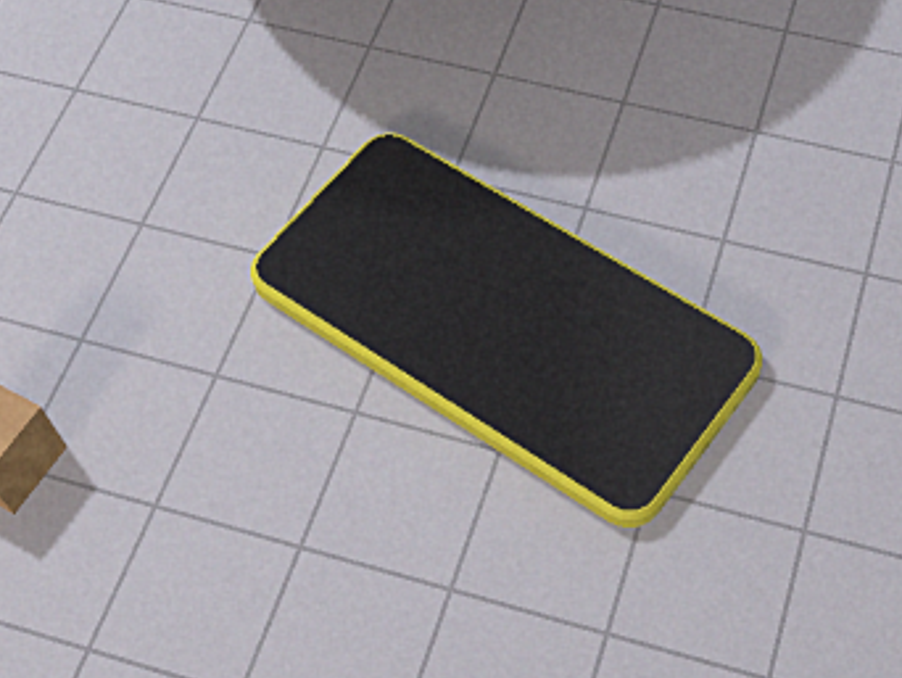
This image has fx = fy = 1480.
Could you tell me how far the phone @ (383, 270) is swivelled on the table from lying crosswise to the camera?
About 38°
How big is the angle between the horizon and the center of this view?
About 59°
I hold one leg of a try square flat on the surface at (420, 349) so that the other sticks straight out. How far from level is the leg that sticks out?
About 90°
